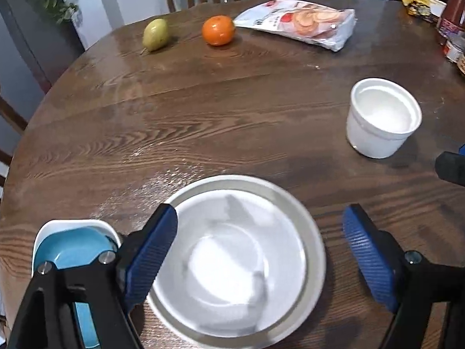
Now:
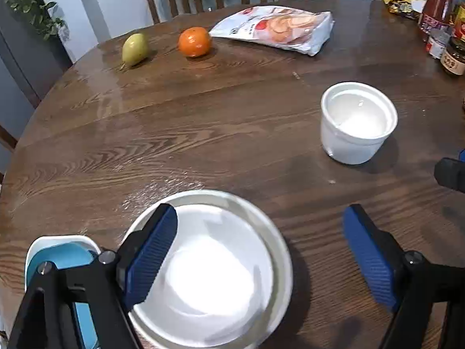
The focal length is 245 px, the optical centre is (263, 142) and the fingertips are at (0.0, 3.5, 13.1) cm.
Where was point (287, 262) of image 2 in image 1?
[319, 249]
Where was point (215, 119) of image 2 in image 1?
[240, 107]
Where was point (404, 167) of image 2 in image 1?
[425, 163]
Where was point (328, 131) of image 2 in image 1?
[355, 123]
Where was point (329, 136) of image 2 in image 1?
[355, 129]
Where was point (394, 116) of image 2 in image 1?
[418, 114]
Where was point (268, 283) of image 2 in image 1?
[299, 270]
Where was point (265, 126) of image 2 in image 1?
[291, 117]
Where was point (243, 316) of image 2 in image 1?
[272, 305]
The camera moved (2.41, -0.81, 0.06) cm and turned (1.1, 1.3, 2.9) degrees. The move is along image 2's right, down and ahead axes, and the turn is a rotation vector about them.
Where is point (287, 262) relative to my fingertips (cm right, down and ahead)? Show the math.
Match in image 1: (319, 249)
Lens distortion: too large to triangulate
Depth: about 16.1 cm
Right of the camera: about 1.7 cm
Down from the camera: about 8.6 cm
From the fingertips = (right, down, depth) - fingertips = (1.7, 8.6, 16.1) - (0.0, 3.5, 13.1) = (1.7, 5.1, 3.0) cm
Between the fingers? no
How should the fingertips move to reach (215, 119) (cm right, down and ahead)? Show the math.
Match in image 1: (240, 107)
Lens distortion: small
Corrected for the turn = (240, 107) rotated by (-1.1, -1.3, -2.9) degrees = (233, 113)
Parallax in x = 233 - 215 = 18 px
Pixels from centre = 233 - 263 = -30 px
Depth = (focal length * move right - pixels from centre * move ahead) / parallax = (245 * 2.41 - (-30) * 0.06) / 18 = (590.45 - (-1.8)) / 18 = 592.25 / 18 = 32.9 cm
Right of the camera: about -6.6 cm
Down from the camera: about -3.1 cm
From the fingertips = (right, down, depth) - fingertips = (-6.6, -3.1, 32.9) - (0.0, 3.5, 13.1) = (-6.6, -6.6, 19.8) cm
Between the fingers? no
